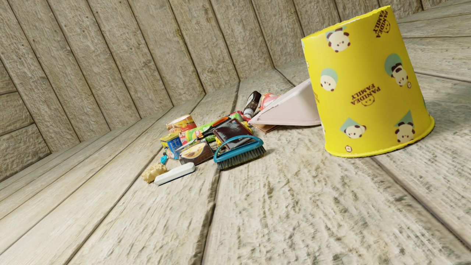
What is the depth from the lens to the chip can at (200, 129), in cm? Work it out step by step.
Edges: (181, 142), (243, 119)
True span across the view: about 24.5 cm
Span in the image = sqrt((243 - 181)^2 + (142 - 119)^2) = 66 px
Focal length: about 340 px
Distance from the camera = focal length * true span / span in the image = 340 * 24.5 / 66 = 126.2 cm
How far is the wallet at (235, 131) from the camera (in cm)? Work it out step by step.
Edges: (217, 144), (251, 131)
True span across the view: about 11.8 cm
Span in the image = sqrt((251 - 217)^2 + (144 - 131)^2) = 36 px
Distance from the camera = focal length * true span / span in the image = 340 * 11.8 / 36 = 111.4 cm
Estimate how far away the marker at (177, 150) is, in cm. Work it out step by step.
Edges: (164, 149), (189, 145)
True span across the view: about 10.1 cm
Span in the image = sqrt((189 - 164)^2 + (149 - 145)^2) = 25 px
Distance from the camera = focal length * true span / span in the image = 340 * 10.1 / 25 = 137.4 cm
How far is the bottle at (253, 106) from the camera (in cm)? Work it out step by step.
Edges: (256, 91), (247, 117)
True span across the view: about 11.6 cm
Span in the image = sqrt((256 - 247)^2 + (117 - 91)^2) = 28 px
Distance from the camera = focal length * true span / span in the image = 340 * 11.6 / 28 = 140.9 cm
